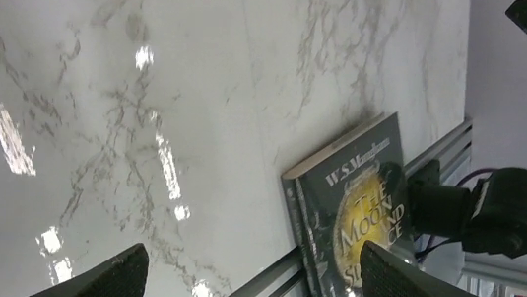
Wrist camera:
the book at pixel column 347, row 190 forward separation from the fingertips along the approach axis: 13 centimetres.
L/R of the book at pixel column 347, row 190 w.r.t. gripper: Right.
